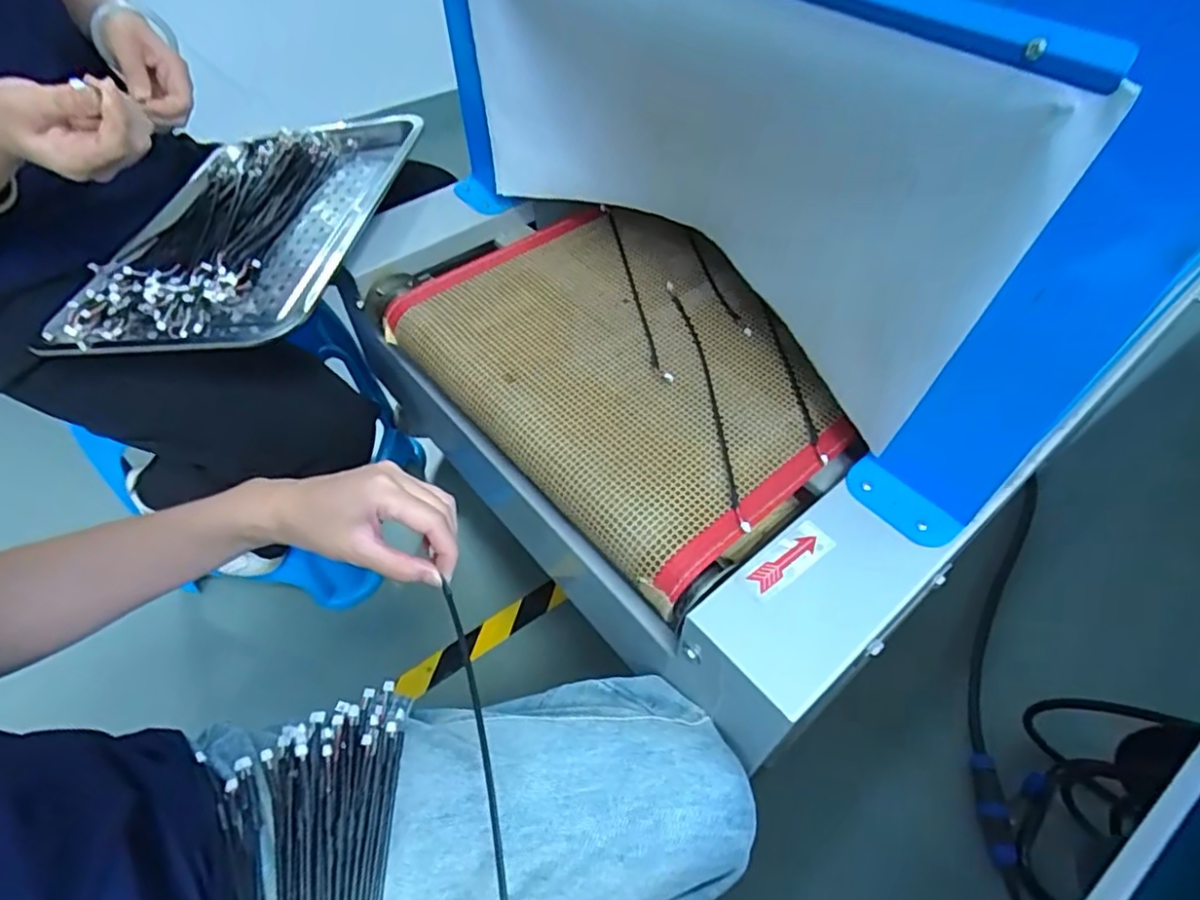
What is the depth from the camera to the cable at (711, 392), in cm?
52.7
